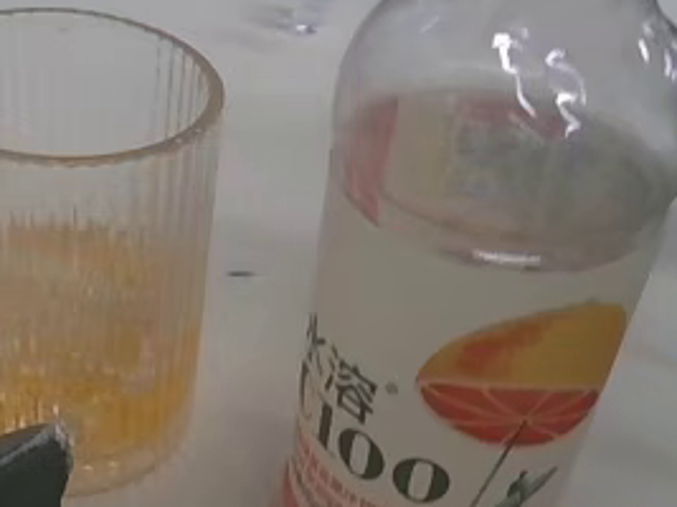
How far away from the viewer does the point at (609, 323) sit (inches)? 7.1
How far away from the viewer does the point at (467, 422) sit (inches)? 7.2
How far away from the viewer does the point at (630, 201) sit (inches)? 6.6
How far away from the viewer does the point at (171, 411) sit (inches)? 9.7
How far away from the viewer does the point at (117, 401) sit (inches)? 9.0
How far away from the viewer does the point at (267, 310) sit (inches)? 11.9
